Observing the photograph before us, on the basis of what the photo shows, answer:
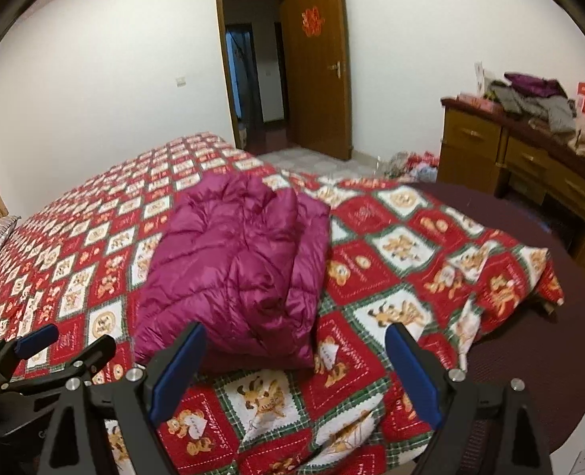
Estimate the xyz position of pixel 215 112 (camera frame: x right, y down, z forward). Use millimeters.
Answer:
(-763, -1276, 2153)

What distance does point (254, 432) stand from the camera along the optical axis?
0.564 ft

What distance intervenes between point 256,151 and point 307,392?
9.766 ft

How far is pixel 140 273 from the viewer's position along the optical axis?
35.9 centimetres

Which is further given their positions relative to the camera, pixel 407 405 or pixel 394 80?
pixel 394 80

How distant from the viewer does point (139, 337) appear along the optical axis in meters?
0.202

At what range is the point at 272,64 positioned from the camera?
3.199 m

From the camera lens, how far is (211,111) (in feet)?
6.959

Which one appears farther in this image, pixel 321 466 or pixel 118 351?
pixel 118 351

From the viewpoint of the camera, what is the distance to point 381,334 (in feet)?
0.677

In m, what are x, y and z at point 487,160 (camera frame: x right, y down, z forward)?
(0.787, -0.335, 0.723)

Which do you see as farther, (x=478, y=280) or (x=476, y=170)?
(x=476, y=170)

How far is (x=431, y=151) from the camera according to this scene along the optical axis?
1549 millimetres

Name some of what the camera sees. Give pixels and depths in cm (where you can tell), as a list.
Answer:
- dark mattress (540,344)
- wooden dresser (501,146)
- open wooden door (317,65): 204.3 cm

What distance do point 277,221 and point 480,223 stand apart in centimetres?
35.2

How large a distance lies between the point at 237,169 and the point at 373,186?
0.423 metres

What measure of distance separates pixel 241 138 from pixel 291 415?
2784 millimetres

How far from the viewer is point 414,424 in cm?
13.4
